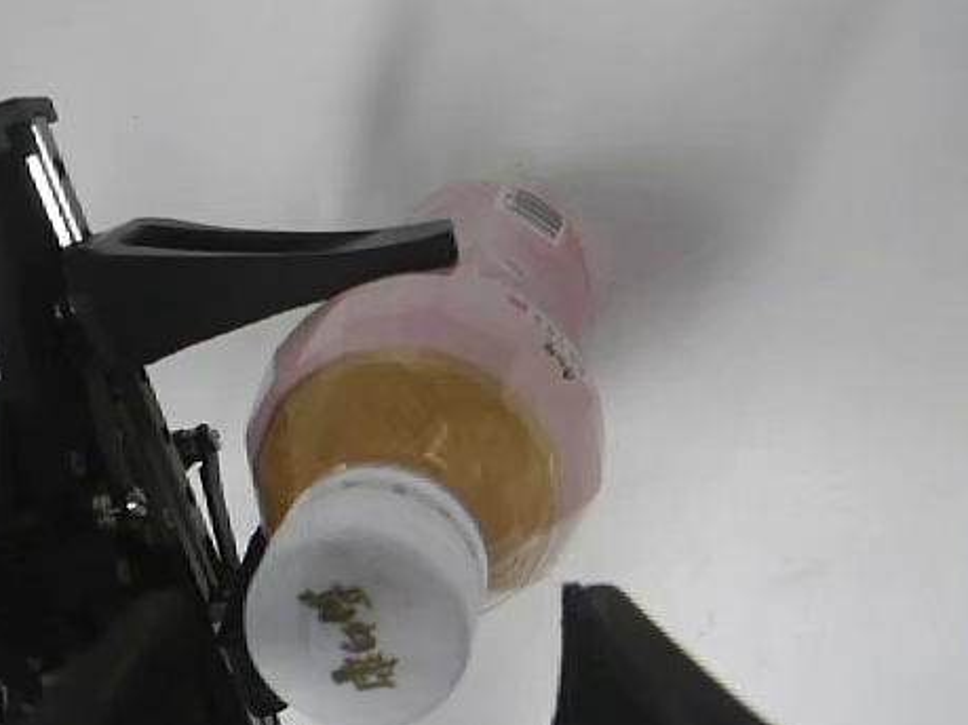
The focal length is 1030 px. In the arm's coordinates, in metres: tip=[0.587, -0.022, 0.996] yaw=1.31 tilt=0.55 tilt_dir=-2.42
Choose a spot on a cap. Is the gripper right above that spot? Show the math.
Cap: pixel (368, 591)
Where the gripper would land: (408, 641)
Error right in the image ≈ -0.005 m
Error up in the image ≈ 0.007 m
Image right, in the arm's axes = (cos(yaw), sin(yaw)) = (cos(1.31), sin(1.31)) = (0.258, 0.966)
Image up, in the arm's axes = (-sin(yaw), cos(yaw)) = (-0.966, 0.258)
Move = error right × image right + error up × image up = -0.005 × (0.258, 0.966) + 0.007 × (-0.966, 0.258) = (-0.008, -0.003) m
Target = tip + move = (0.587, -0.022) + (-0.008, -0.003) = (0.579, -0.025) m
Distance to move = √((-0.008)² + (-0.003)²) = 0.009 m
Lined up (within 0.02 m)? 0.009 < 0.02, so yes
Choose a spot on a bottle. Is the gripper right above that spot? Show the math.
Bottle: pixel (424, 428)
Where the gripper would land: (408, 641)
Error right in the image ≈ -0.013 m
Error up in the image ≈ 0.024 m
Image right, in the arm's axes = (cos(yaw), sin(yaw)) = (cos(1.31), sin(1.31)) = (0.258, 0.966)
Image up, in the arm's axes = (-sin(yaw), cos(yaw)) = (-0.966, 0.258)
Move = error right × image right + error up × image up = -0.013 × (0.258, 0.966) + 0.024 × (-0.966, 0.258) = (-0.027, -0.006) m
Target = tip + move = (0.587, -0.022) + (-0.027, -0.006) = (0.560, -0.028) m
Distance to move = √((-0.027)² + (-0.006)²) = 0.028 m
Lined up (within 0.02 m)? 0.028 ≥ 0.02, so no
